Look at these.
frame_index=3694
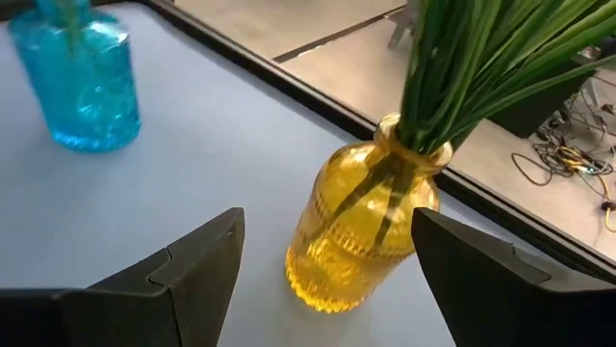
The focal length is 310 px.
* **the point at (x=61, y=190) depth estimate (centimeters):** 21.0
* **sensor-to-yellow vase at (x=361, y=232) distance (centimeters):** 14.3
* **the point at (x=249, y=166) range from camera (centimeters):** 26.6
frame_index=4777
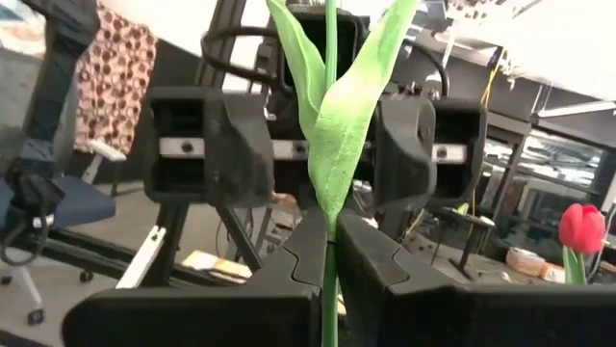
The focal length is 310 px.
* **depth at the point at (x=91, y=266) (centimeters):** 50.9
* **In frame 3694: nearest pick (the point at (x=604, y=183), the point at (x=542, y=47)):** point at (x=542, y=47)
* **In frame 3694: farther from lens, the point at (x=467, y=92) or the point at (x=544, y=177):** point at (x=544, y=177)
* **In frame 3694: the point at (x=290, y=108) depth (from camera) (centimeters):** 33.4
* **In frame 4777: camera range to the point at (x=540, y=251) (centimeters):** 446.8
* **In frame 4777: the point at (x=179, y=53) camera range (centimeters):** 347.9
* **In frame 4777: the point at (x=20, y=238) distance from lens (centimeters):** 50.2
